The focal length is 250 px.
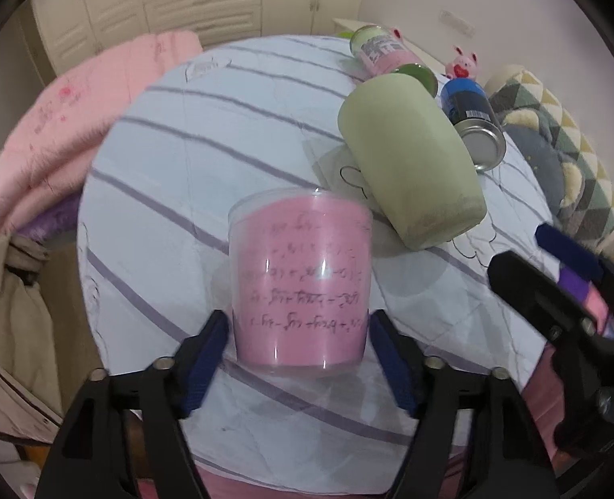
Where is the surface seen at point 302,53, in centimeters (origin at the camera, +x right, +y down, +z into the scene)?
(-0.3, -27.0, 26.4)

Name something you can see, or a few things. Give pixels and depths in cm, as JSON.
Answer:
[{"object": "pink printed liner", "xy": [301, 282], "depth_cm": 8.4}, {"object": "round striped table", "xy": [174, 146], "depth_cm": 17.5}]

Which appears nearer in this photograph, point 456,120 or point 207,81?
point 456,120

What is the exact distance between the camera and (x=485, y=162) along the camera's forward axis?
0.184 meters

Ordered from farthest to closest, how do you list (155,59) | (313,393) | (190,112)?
(155,59)
(190,112)
(313,393)

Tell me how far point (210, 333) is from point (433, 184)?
5.03 inches

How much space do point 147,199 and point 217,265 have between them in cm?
8.0

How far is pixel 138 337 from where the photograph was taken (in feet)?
0.372

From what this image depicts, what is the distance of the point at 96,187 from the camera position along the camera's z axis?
15.4 centimetres

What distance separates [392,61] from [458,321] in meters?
0.242

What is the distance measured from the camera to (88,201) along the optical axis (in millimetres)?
149

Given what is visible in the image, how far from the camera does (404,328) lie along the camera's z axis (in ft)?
0.449

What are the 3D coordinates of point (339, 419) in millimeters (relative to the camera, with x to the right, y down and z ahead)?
(19, 92, 110)

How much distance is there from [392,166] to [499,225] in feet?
0.482

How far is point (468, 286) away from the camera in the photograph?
0.505ft

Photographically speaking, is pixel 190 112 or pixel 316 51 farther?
pixel 316 51

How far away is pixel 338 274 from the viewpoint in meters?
0.089

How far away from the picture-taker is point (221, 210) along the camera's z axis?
15.6 cm
